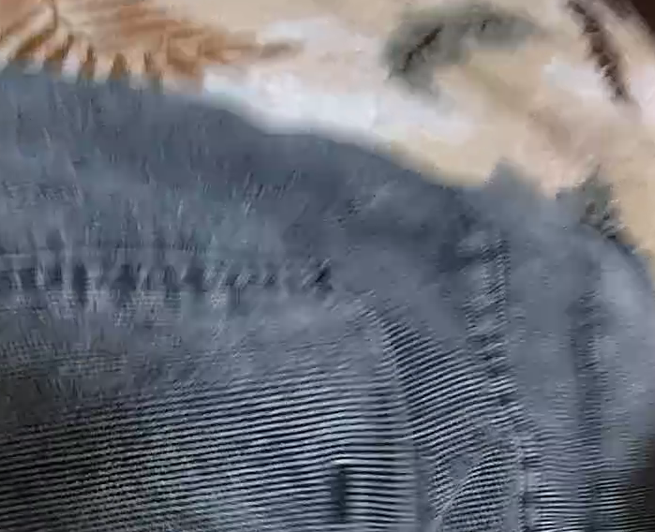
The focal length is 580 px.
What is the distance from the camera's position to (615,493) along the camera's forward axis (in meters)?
0.133

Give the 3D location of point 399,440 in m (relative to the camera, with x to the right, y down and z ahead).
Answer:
(0.015, 0.034, 0.110)

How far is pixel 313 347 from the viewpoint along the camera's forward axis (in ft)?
0.371

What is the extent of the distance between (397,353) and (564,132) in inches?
8.79

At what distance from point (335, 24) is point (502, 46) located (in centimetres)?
10.9

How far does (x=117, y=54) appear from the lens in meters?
0.233

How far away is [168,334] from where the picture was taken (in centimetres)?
10.4

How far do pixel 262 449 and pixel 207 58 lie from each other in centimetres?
19.8

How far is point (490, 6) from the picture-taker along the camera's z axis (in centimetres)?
38.3

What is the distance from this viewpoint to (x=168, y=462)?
0.092 meters

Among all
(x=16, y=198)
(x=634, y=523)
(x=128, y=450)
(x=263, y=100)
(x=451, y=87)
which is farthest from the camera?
(x=451, y=87)

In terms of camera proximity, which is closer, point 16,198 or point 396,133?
point 16,198

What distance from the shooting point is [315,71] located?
26.2 centimetres

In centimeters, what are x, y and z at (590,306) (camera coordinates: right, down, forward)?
(7.3, 0.7, 14.7)

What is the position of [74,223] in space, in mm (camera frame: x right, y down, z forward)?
(-52, -10, 112)

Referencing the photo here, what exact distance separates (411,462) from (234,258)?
5.5 centimetres

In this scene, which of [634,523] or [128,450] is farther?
[634,523]

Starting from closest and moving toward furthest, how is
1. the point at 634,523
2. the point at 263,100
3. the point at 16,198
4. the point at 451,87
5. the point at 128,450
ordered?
1. the point at 128,450
2. the point at 16,198
3. the point at 634,523
4. the point at 263,100
5. the point at 451,87

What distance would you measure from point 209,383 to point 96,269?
0.106 feet

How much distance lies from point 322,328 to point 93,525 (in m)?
0.059

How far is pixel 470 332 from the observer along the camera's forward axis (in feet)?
0.424

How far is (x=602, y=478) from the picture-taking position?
0.133 m

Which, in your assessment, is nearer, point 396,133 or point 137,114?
point 137,114
